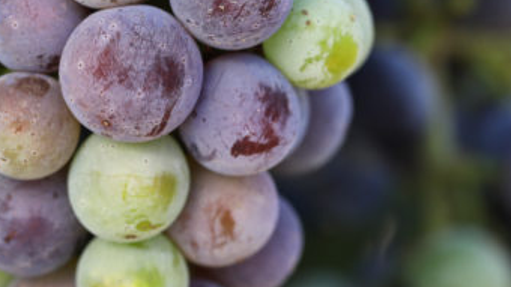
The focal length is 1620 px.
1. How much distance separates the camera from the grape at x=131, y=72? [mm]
The camera is 159mm from the grape at x=131, y=72.
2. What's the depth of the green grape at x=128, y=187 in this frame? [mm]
Approximately 164mm.
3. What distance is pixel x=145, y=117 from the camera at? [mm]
It's 160mm away.
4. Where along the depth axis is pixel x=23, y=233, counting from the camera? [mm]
Looks like 169mm.
